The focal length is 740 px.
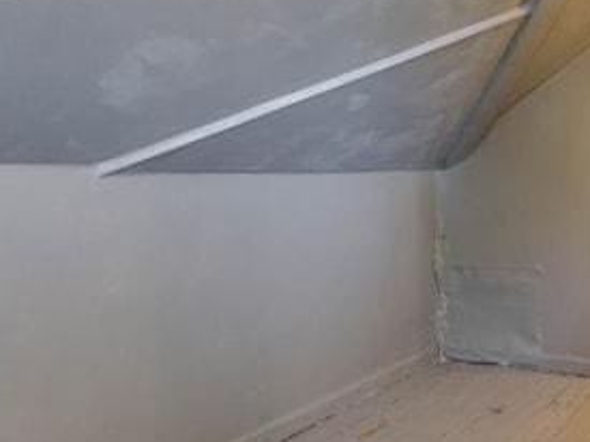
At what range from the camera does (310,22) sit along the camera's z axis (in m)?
1.79

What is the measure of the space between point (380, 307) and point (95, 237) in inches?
58.2

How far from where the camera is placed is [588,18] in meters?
2.66

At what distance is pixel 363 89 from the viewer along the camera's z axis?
89.0 inches

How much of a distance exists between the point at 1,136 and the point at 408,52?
1126mm

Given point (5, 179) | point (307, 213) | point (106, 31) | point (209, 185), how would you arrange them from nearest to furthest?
point (106, 31), point (5, 179), point (209, 185), point (307, 213)

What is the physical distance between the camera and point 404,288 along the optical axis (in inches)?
130

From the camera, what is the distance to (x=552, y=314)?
10.6ft

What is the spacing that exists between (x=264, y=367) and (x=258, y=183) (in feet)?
2.00

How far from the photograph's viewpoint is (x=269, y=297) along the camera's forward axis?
8.35 ft

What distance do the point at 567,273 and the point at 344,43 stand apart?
1756 mm

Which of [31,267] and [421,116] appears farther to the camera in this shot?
[421,116]

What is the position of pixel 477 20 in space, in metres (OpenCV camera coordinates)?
(0.56, -0.62, 2.20)

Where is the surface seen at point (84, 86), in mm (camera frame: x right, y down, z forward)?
(-430, -286, 1634)

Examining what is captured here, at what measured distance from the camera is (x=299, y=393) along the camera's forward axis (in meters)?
2.71

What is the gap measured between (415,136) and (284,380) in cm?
103

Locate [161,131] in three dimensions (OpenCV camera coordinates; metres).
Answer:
(-0.32, -0.23, 1.93)

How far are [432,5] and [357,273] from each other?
4.23 ft

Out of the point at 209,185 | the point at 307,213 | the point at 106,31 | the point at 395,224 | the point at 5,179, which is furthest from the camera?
the point at 395,224

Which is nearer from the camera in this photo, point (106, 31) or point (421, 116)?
point (106, 31)

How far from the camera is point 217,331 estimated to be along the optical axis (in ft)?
7.73

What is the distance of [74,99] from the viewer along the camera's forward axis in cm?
166
